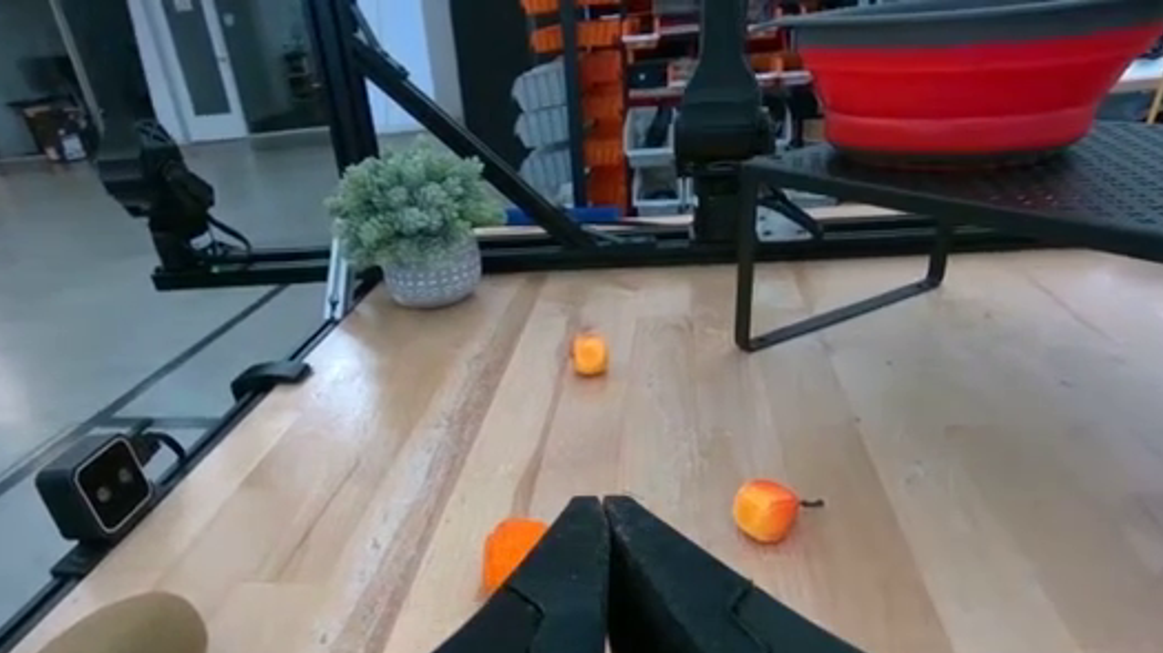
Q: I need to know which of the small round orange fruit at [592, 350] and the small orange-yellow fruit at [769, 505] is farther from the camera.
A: Depth comparison of the small round orange fruit at [592, 350] and the small orange-yellow fruit at [769, 505]: the farther is the small round orange fruit.
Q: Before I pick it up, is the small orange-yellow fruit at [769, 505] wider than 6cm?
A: No.
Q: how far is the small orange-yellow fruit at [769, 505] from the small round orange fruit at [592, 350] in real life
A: The segment joining the small round orange fruit at [592, 350] and the small orange-yellow fruit at [769, 505] has a length of 212mm.
